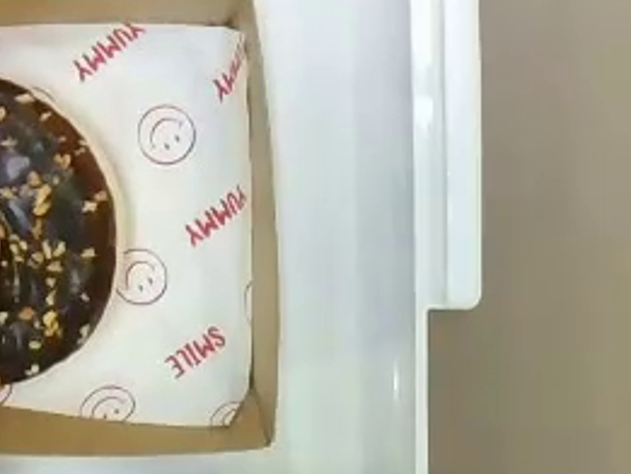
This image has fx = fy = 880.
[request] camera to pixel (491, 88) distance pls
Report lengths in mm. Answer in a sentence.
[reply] I'd say 264 mm.
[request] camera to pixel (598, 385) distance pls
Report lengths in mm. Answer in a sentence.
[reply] I'd say 279 mm.
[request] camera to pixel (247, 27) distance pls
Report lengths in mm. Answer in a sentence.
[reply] I'd say 247 mm.
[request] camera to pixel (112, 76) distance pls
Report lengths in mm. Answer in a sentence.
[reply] I'd say 261 mm.
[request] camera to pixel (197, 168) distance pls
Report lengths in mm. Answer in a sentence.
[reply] I'd say 266 mm.
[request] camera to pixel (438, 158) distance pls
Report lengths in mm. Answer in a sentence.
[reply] I'd say 244 mm.
